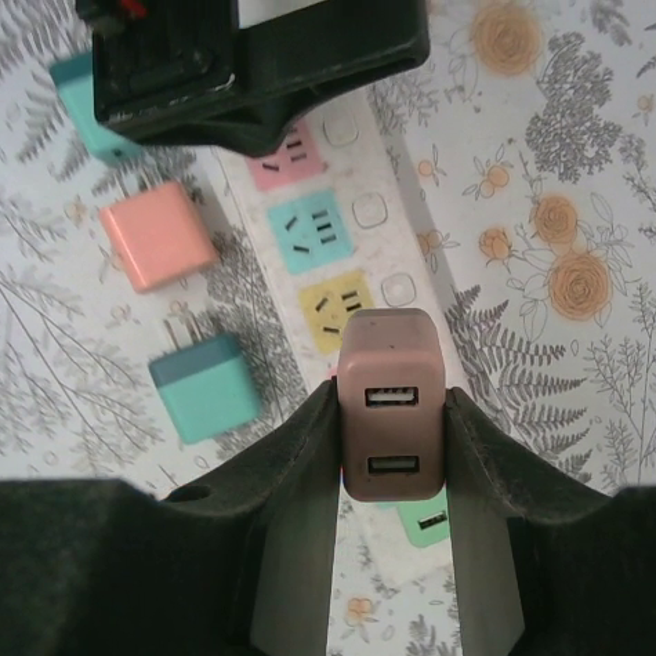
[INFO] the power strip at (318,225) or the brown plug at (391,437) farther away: The power strip
